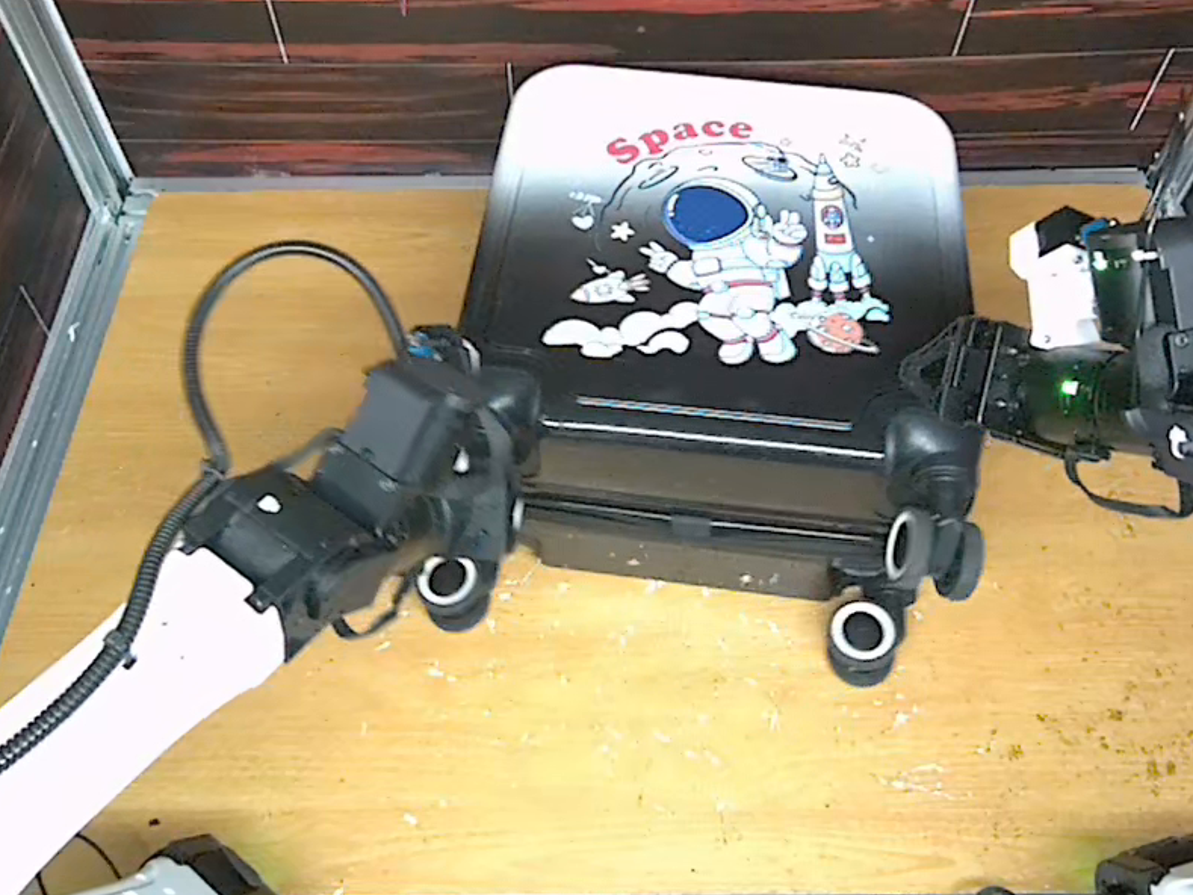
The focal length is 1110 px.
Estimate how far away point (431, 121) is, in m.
1.18
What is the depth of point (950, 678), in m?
0.88
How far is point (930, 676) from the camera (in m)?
0.89
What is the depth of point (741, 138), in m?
0.94
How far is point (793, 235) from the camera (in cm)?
87.4
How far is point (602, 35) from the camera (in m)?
1.11
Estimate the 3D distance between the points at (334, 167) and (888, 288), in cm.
65.8
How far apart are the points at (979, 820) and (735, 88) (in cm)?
61.1
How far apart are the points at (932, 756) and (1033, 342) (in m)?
0.38
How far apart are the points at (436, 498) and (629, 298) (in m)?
0.28
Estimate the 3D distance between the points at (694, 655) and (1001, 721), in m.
0.24
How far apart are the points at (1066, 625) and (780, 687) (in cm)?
24.5
